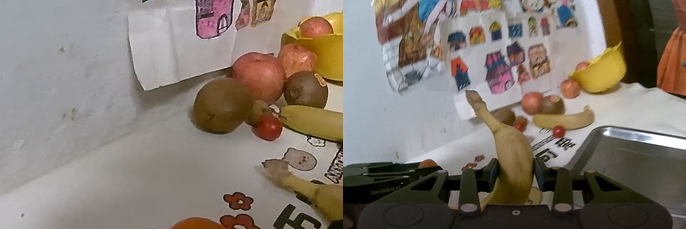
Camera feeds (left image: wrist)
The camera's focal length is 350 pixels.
Estimate the distance from the camera to the cherry tomato at 268,128. (Unit: m) Close to 0.34 m.
the kiwi at 221,104 how wide
(Unit: m) I'd put it at 0.06 m.
Determine whether the smaller apple at 296,57 or the kiwi at 221,104 is closer to the camera. Closer: the kiwi
